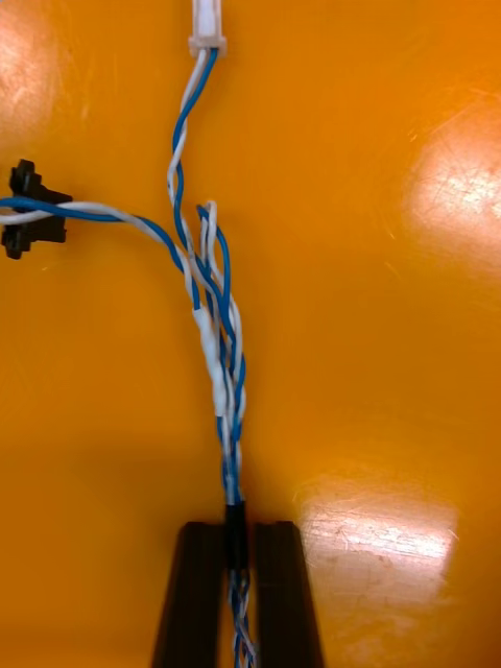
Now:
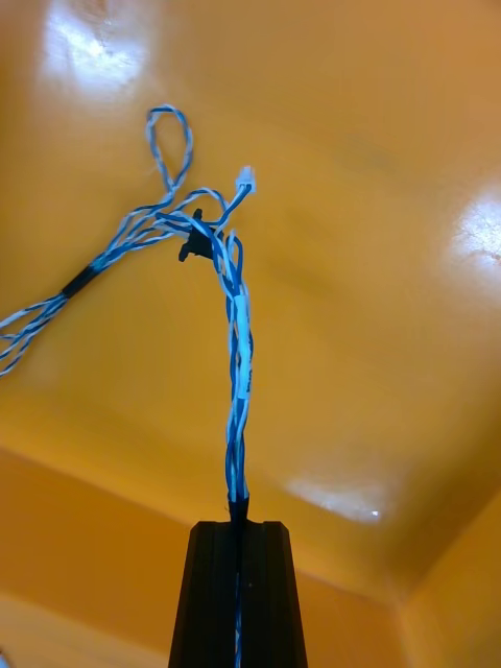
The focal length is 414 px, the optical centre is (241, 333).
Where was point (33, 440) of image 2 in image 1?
out of view
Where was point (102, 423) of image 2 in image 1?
out of view
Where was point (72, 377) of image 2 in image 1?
out of view
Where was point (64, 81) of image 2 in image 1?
out of view
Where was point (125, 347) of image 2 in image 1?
out of view
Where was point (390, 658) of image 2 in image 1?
out of view
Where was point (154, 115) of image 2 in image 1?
out of view
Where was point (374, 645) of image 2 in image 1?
out of view
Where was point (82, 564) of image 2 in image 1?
out of view
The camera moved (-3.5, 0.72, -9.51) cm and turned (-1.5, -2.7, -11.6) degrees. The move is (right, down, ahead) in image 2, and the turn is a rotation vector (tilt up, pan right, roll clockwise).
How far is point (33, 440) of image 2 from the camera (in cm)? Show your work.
Same point in image 1: out of view, so can't triangulate
Depth: about 21.3 cm
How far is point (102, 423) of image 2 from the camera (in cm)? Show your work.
Same point in image 1: out of view, so can't triangulate
Depth: about 20.6 cm
